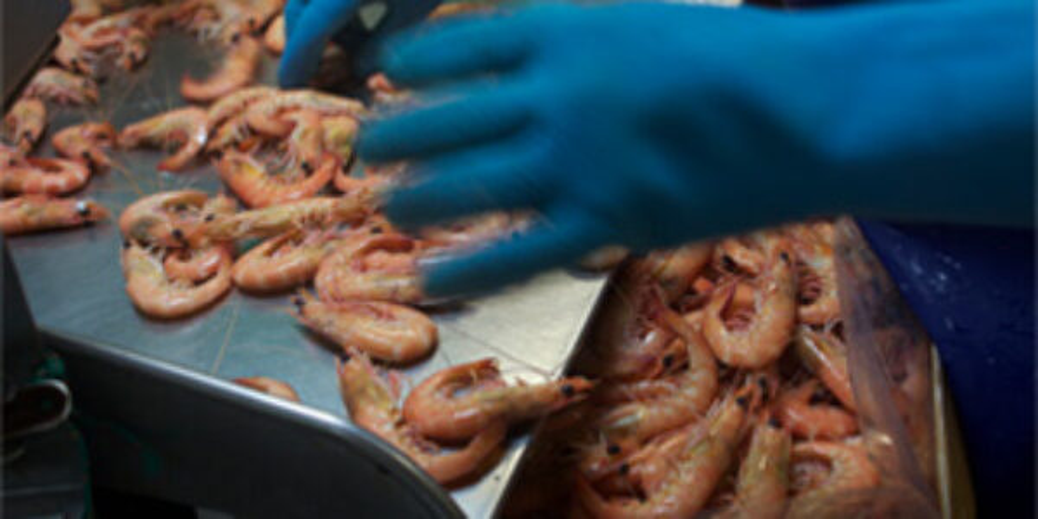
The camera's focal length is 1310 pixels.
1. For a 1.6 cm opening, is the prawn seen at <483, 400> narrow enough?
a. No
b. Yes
a
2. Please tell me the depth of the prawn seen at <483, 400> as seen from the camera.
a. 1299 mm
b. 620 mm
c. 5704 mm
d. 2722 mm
b
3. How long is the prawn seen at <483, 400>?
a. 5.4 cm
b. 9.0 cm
b
